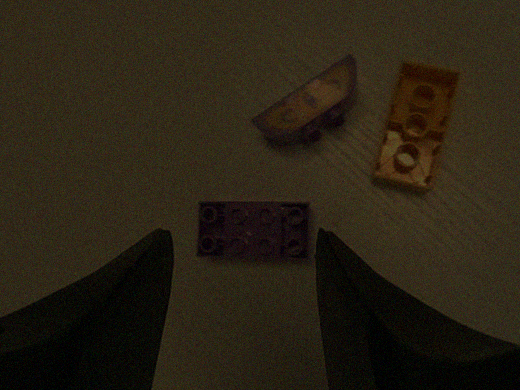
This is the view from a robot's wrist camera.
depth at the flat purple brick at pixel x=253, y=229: 0.279 metres
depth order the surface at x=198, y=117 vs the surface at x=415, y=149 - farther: the surface at x=198, y=117
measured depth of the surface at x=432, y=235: 0.275 metres
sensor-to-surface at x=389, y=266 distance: 0.279 metres
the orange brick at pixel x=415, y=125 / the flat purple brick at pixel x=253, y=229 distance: 0.105 metres
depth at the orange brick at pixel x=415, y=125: 0.272 metres
